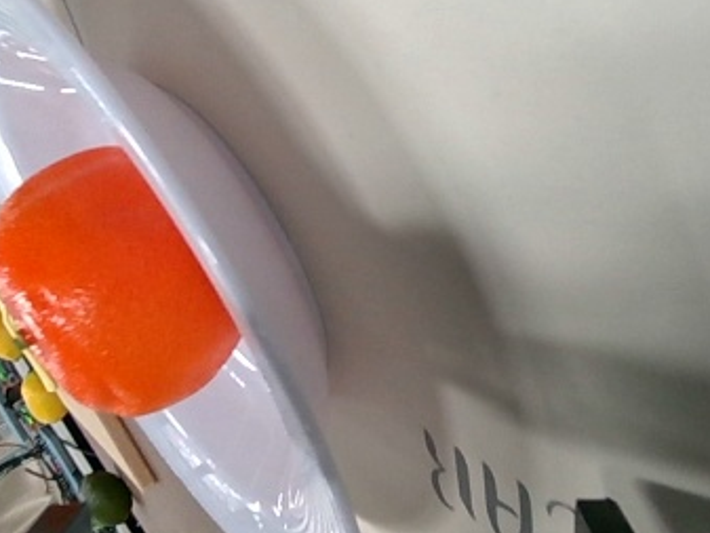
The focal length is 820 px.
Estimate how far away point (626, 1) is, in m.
0.10
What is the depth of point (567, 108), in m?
0.11
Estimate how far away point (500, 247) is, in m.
0.14
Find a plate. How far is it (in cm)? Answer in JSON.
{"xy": [32, 100], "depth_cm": 25.3}
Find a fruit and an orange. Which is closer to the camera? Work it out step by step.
Fruit: pixel (106, 496), depth ~ 118.5 cm
Orange: pixel (97, 279), depth ~ 20.1 cm
Comparison: 20.1 < 118.5
Closer to the camera: orange
